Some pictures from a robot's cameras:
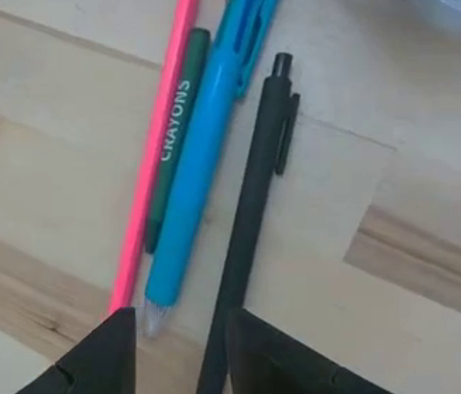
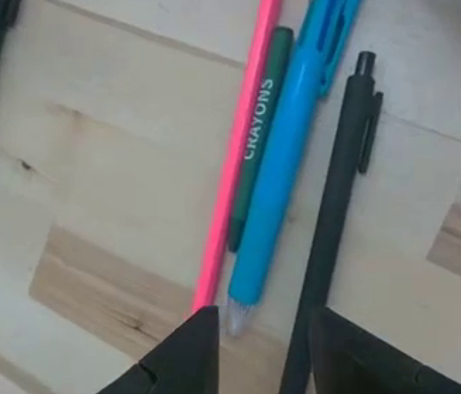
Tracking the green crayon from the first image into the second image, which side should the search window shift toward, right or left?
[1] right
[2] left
[1]
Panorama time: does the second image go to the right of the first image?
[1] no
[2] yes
[1]
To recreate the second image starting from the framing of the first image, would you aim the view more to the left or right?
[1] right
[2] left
[2]
